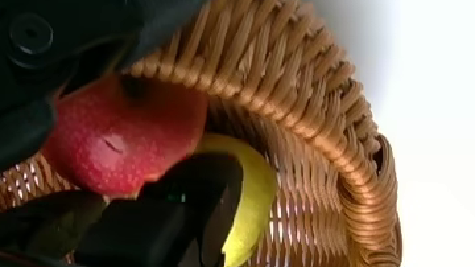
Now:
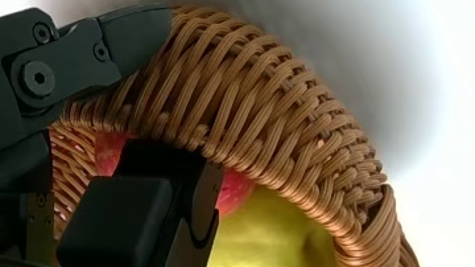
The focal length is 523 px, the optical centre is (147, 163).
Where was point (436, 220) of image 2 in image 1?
hidden
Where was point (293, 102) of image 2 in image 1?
moved
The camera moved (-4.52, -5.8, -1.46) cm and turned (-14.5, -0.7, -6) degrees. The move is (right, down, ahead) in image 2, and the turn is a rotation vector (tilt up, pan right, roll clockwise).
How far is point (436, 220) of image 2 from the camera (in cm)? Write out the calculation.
Match in image 1: hidden, so can't triangulate
Depth by eye ≈ 30.1 cm
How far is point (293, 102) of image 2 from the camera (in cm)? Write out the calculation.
Match in image 1: it moved, so can't triangulate
Depth by eye ≈ 14.4 cm
